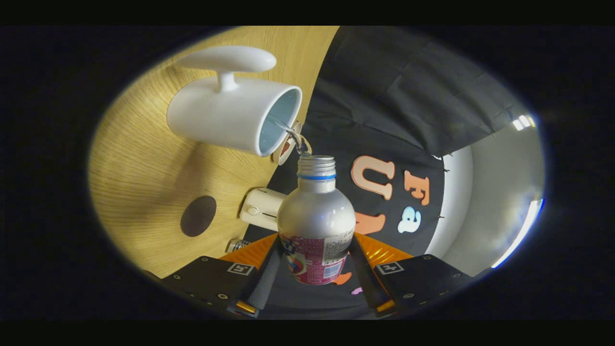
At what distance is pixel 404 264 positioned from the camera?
7.0 centimetres

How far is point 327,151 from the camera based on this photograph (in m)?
0.839

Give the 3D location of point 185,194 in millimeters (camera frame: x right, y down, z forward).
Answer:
(-167, 23, 156)

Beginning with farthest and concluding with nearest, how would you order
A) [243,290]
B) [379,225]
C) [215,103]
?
[379,225] > [215,103] > [243,290]

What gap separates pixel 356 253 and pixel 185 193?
211mm

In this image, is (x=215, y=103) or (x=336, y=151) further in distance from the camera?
(x=336, y=151)

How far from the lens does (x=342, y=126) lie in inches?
33.53

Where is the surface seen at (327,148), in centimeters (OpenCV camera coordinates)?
(8.4, -19.2, 84.3)

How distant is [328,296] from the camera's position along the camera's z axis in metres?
0.650

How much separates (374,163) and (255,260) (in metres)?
0.854

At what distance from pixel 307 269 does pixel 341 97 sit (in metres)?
0.810

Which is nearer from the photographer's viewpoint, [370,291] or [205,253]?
[370,291]

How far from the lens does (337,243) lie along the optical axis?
0.347 ft

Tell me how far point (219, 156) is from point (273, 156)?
0.305 metres

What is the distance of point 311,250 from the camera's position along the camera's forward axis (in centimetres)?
10.4

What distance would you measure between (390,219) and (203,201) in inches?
34.05

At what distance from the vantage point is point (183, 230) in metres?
0.167

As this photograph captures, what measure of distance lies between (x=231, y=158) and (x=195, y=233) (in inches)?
6.79

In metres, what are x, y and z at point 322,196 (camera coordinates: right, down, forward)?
(0.007, 0.013, 0.108)

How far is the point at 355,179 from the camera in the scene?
0.814 metres

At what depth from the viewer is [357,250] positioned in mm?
113

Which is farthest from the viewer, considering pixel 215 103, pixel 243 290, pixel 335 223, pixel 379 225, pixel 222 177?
pixel 379 225

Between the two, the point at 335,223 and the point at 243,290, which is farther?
the point at 335,223
